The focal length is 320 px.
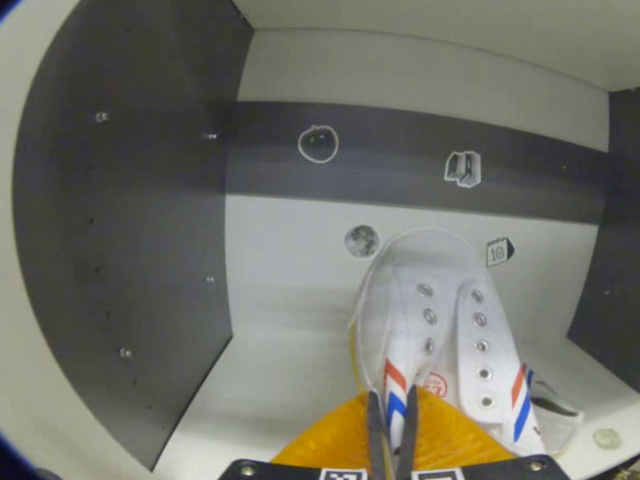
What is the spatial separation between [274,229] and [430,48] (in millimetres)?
200

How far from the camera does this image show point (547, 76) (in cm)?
18.0

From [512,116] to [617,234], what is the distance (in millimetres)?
163

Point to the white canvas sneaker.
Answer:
(437, 338)

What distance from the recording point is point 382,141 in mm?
216

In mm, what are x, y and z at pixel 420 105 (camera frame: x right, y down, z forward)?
(70, -113, 205)

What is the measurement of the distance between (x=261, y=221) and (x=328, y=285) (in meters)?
0.078

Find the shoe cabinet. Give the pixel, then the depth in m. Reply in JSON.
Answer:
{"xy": [392, 79], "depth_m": 0.202}

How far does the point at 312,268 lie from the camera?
24.9 centimetres

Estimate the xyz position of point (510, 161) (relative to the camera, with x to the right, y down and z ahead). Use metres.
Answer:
(0.146, -0.070, 0.207)

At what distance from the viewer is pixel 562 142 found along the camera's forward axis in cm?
19.7

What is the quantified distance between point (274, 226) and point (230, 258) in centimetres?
5.0

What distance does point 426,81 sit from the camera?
19.9cm

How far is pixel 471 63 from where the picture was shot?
0.189 meters

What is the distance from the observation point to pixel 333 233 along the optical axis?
0.785ft

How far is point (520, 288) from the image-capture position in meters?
0.237
